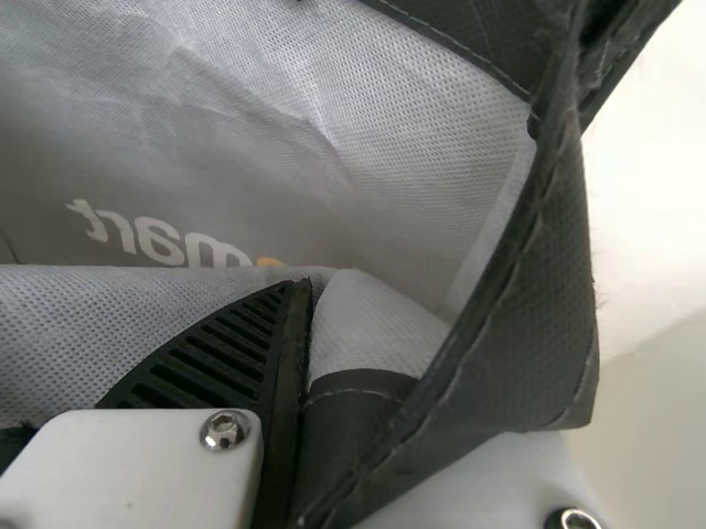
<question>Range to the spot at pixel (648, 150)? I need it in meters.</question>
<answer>Looks like 0.295 m.</answer>
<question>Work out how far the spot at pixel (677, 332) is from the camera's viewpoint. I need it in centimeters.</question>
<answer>I'd say 37.7 cm.</answer>
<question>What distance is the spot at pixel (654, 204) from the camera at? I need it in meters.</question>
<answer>Looks like 0.320 m.</answer>
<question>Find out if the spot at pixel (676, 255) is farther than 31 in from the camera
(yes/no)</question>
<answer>No.</answer>
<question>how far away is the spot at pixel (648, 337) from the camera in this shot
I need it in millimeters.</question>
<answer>The camera is 409 mm from the spot at pixel (648, 337).</answer>
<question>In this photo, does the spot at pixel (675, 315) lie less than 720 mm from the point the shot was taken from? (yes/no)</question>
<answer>Yes.</answer>
